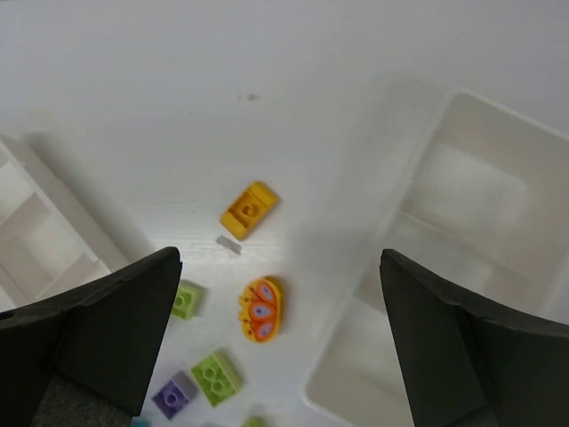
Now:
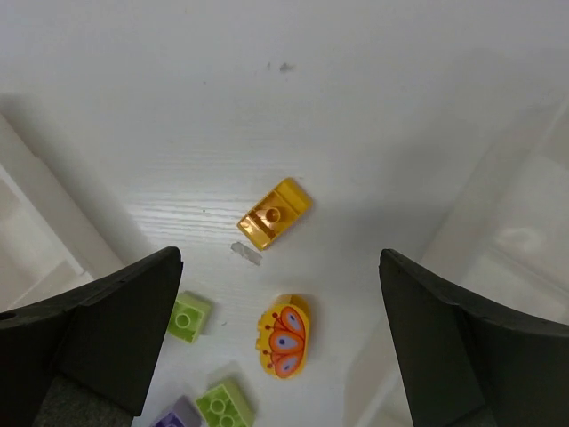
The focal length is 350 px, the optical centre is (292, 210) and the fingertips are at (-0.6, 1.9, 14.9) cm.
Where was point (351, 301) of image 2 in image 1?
[315, 276]
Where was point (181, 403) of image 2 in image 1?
[179, 376]
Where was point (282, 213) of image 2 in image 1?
[254, 209]
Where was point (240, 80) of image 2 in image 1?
[218, 109]
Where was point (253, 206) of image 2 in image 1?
[231, 204]
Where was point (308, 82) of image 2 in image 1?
[271, 107]
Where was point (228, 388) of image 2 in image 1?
[218, 357]
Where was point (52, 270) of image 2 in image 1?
[72, 265]
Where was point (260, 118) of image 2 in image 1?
[234, 137]
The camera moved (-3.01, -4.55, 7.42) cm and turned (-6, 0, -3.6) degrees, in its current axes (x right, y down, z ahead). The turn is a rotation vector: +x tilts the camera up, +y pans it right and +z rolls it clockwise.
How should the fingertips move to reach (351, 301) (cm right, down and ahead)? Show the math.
Same point in image 1: (315, 276)
Lens distortion: small
Corrected for the turn = (315, 276) rotated by (6, 0, 3.6) degrees = (312, 240)
Parallax in y = 240 - 301 = -61 px
Pixels from centre = 240 - 210 = 30 px
Depth = (focal length * move down - pixels from centre * move ahead) / parallax = (350 * (-4.55) - 30 * 7.42) / (-61) = (-1592.5 - 222.6) / (-61) = -1815.1 / (-61) = 29.8 cm
Right of the camera = (x - centre x) * depth / focal length = (351 - 292) * 29.8 / 350 = 5.0 cm
Down from the camera = (y - centre y) * depth / focal length = (301 - 210) * 29.8 / 350 = 7.7 cm
Offset = (right, down, depth) - fingertips = (5.0, 7.7, 29.8) - (-0.6, 1.9, 14.9) = (5.6, 5.8, 14.9) cm
Between the fingers? no
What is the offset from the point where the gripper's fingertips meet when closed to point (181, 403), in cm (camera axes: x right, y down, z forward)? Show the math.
Same point in image 1: (179, 376)
Lens distortion: small
Corrected for the turn = (179, 376) rotated by (6, 0, 3.6) degrees = (175, 326)
Parallax in y = 326 - 403 = -77 px
Pixels from centre = 326 - 210 = 116 px
Depth = (focal length * move down - pixels from centre * move ahead) / parallax = (350 * (-4.55) - 116 * 7.42) / (-77) = (-1592.5 - 860.72) / (-77) = -2453.22 / (-77) = 31.9 cm
Right of the camera ~ -10.2 cm
Down from the camera ~ 17.8 cm
Offset = (right, down, depth) - fingertips = (-10.2, 17.8, 31.9) - (-0.6, 1.9, 14.9) = (-9.6, 15.9, 17.0) cm
Between the fingers? no
